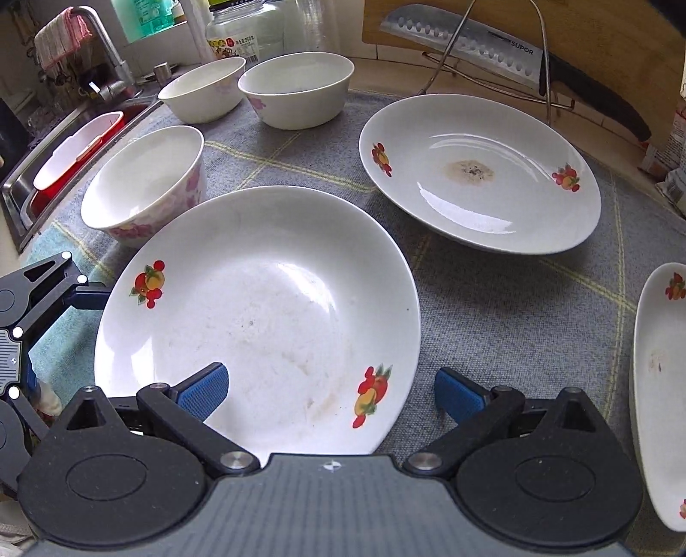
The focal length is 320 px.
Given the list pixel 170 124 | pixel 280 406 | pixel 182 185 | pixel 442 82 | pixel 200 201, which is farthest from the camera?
pixel 170 124

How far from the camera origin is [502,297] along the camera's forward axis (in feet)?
0.547

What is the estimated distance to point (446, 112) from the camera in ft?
0.758

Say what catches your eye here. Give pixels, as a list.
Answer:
- red tub (73, 150)
- tap (110, 44)
- wire rack (547, 71)

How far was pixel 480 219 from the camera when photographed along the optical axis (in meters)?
0.189

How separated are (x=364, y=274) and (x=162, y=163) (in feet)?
0.674

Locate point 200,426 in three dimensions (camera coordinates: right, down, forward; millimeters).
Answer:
(-33, 33, 69)

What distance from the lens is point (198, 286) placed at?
19.2 centimetres

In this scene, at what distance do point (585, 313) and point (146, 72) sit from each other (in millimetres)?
964

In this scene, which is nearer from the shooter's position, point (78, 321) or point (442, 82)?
point (78, 321)

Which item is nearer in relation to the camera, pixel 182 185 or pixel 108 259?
pixel 182 185

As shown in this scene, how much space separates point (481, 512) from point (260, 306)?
0.517ft

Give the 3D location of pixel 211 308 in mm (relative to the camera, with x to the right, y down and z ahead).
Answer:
(-73, 9, 183)

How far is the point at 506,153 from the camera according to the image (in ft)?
0.715

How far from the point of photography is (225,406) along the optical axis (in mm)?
153

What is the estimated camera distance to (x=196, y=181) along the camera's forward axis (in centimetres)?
19.7

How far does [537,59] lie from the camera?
186 mm

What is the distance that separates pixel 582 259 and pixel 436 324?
0.405 feet
